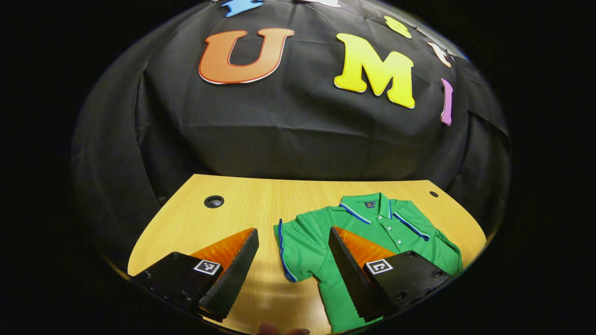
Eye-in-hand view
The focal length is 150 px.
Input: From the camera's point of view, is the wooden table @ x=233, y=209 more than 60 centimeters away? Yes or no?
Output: No
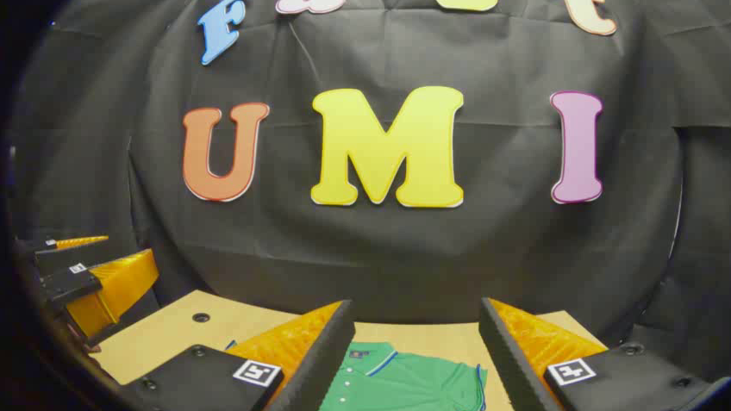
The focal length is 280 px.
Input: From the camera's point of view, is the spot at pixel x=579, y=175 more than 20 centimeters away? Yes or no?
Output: Yes
